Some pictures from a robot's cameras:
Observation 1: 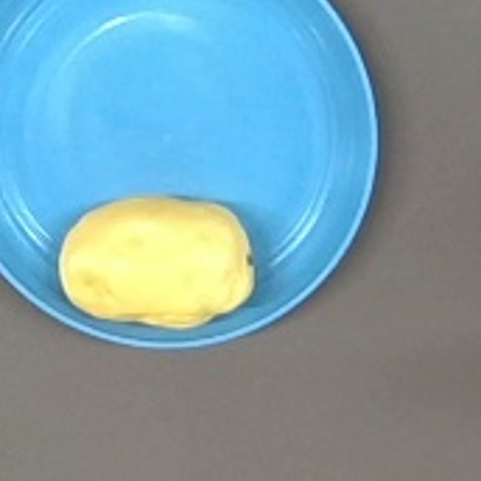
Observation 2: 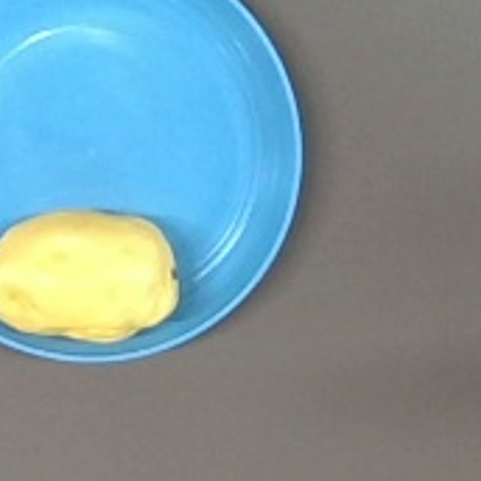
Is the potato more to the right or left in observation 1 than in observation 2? Right.
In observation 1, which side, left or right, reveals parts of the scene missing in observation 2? Left.
